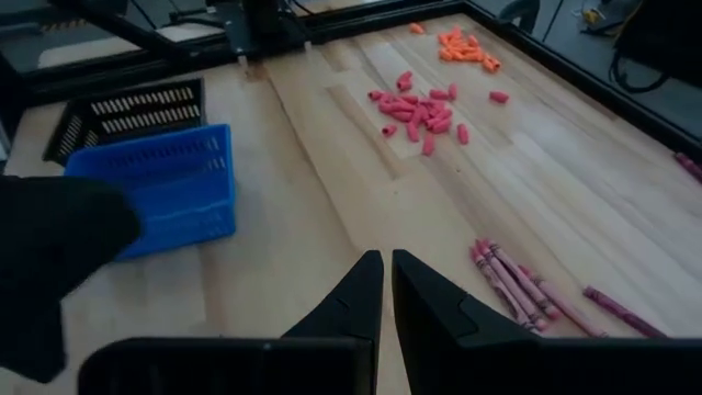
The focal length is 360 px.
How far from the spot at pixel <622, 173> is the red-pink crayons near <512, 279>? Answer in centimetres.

roughly 20.3 cm

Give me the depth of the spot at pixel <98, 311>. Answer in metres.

roughly 0.297 m

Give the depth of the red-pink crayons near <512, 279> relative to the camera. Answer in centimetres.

roughly 30.0 cm

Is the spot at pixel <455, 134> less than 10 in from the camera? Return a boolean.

false

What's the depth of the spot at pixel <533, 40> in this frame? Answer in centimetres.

roughly 55.2 cm

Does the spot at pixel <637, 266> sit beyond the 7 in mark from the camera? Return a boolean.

true

